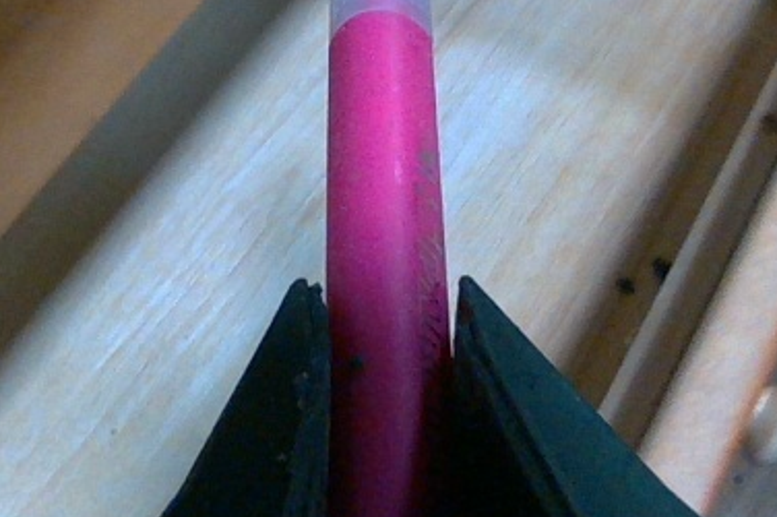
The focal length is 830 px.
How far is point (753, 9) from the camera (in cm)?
31.6
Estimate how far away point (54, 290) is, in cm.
33.0
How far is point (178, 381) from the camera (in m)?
0.30
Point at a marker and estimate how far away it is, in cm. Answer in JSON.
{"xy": [379, 168], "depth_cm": 10.4}
